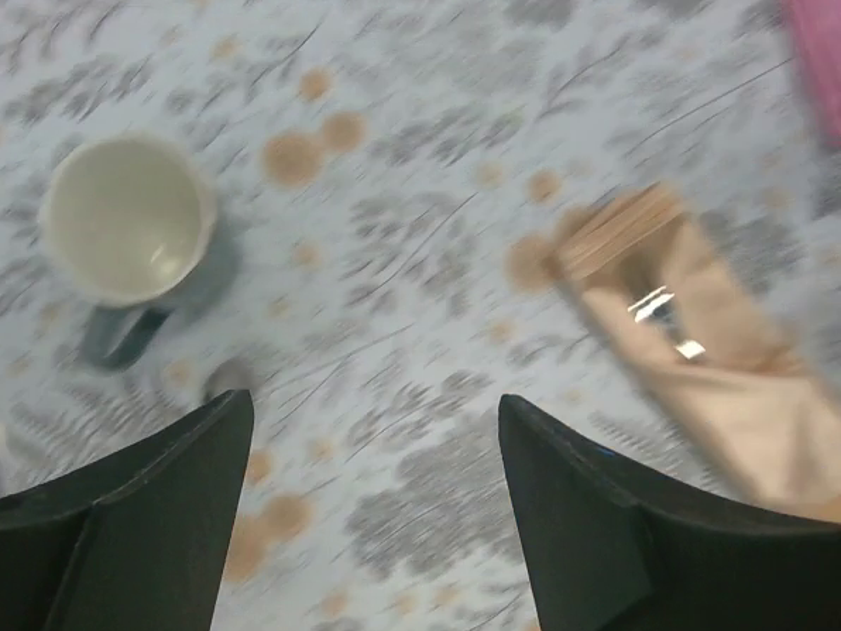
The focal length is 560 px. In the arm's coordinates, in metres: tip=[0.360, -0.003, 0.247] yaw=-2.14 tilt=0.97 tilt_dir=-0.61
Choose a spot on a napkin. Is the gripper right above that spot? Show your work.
Napkin: at (748, 400)
Spot straight below the gripper: (356, 395)
Error right in the picture ~ 0.257 m
Error up in the picture ~ -0.002 m
Picture right, in the arm's axes = (cos(yaw), sin(yaw)) = (cos(-2.14), sin(-2.14)) = (-0.539, -0.842)
Picture up, in the arm's axes = (-sin(yaw), cos(yaw)) = (0.842, -0.539)
Move = error right * picture right + error up * picture up = 0.257 * (-0.539, -0.842) + (-0.002) * (0.842, -0.539) = (-0.140, -0.215) m
New position = tip + move = (0.360, -0.003) + (-0.140, -0.215) = (0.220, -0.218) m
Length of the move = sqrt((-0.140)**2 + (-0.215)**2) = 0.257 m
Lined up (within 0.02 m)? 0.257 >= 0.02, so no
